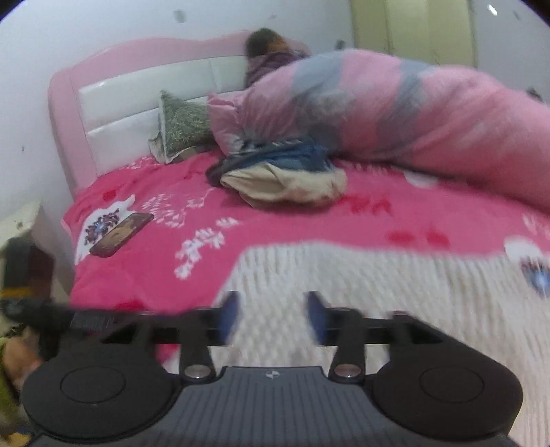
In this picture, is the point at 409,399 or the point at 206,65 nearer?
the point at 409,399

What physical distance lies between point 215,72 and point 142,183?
28.53 inches

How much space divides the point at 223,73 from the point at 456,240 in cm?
122.9

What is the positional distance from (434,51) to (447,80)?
5.286 feet

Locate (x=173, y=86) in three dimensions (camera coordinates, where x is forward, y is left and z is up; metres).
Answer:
(0.959, 0.462, 0.673)

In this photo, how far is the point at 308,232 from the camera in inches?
18.47

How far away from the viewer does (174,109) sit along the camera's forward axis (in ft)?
2.89

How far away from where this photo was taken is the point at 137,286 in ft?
1.21

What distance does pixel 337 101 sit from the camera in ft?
1.91

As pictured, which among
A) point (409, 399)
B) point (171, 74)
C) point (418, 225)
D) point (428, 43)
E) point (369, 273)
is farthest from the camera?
point (428, 43)

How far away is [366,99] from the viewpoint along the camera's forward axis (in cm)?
54.7

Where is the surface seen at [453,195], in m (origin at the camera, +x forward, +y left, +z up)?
(0.514, -0.442, 0.097)

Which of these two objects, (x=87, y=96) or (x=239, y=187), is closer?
(x=239, y=187)

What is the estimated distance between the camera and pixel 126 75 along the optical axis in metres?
0.81

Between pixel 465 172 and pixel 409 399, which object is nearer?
pixel 409 399

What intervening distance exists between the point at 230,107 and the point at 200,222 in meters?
0.42

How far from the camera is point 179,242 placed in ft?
1.55

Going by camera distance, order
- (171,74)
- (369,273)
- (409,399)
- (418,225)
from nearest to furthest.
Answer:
(409,399) → (369,273) → (418,225) → (171,74)

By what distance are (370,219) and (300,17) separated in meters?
1.70

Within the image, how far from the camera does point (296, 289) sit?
347 mm

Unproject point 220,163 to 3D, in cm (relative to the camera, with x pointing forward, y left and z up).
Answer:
(65.3, 14.5, 18.8)

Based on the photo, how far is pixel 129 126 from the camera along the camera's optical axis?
878mm

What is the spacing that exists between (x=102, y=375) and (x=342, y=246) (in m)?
0.41
